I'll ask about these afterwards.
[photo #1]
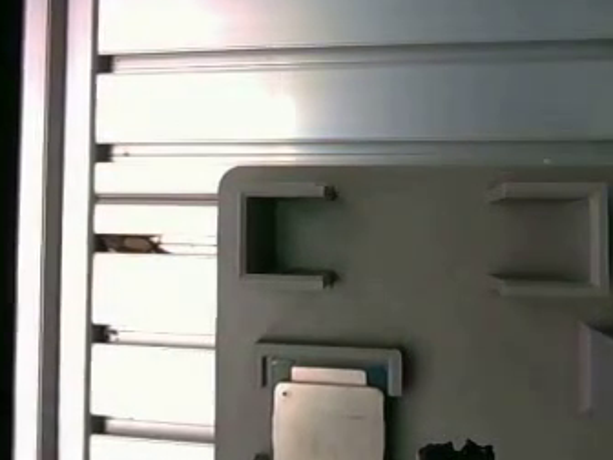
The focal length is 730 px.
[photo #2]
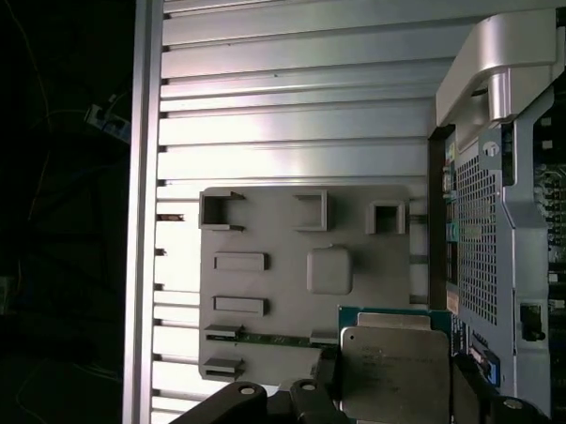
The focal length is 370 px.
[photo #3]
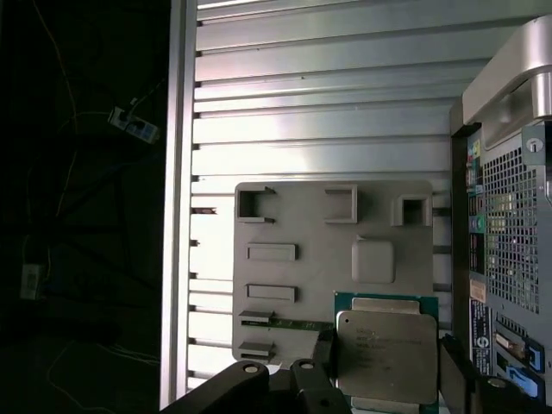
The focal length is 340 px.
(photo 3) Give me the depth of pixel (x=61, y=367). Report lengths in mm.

Approx. 1312 mm

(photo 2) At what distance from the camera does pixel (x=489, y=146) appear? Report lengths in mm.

Approx. 215 mm

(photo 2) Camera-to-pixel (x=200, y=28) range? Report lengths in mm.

Approx. 412 mm

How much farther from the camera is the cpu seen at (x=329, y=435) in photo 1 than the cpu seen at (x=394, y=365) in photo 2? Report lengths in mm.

125 mm

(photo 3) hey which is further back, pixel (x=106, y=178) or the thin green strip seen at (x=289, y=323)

Pixel (x=106, y=178)

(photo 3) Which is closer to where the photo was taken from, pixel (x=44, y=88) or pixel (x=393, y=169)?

Pixel (x=393, y=169)

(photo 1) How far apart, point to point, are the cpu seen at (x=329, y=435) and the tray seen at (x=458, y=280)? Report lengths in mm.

Approx. 75 mm

